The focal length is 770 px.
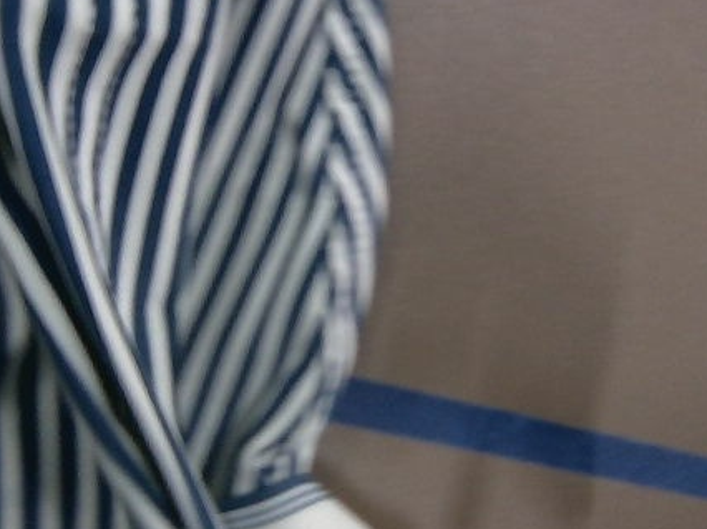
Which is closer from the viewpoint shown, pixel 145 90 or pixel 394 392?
pixel 145 90

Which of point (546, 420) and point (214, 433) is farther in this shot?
point (546, 420)

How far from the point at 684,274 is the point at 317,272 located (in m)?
0.086

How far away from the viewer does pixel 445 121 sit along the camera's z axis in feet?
0.494

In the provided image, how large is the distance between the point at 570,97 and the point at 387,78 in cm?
4.1

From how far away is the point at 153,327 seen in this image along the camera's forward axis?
13.3 cm

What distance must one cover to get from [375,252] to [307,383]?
28 mm

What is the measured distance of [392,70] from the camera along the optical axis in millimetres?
146

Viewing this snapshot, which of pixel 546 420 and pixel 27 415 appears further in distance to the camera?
pixel 546 420

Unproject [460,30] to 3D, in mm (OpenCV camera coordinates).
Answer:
(21, -46, 149)

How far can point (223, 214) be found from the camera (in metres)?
0.139

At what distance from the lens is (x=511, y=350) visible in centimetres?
16.1

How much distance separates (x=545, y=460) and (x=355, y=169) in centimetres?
7.6

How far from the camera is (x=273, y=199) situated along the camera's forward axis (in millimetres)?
140

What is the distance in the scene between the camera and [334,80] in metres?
0.140

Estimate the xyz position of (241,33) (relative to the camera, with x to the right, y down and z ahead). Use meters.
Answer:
(-0.020, -0.041, 0.134)

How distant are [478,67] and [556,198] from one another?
0.032 metres

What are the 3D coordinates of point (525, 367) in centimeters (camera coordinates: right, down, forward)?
(3.6, 2.2, 16.2)

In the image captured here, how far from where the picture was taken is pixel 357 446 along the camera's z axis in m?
0.155

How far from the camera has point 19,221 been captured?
12.3 centimetres
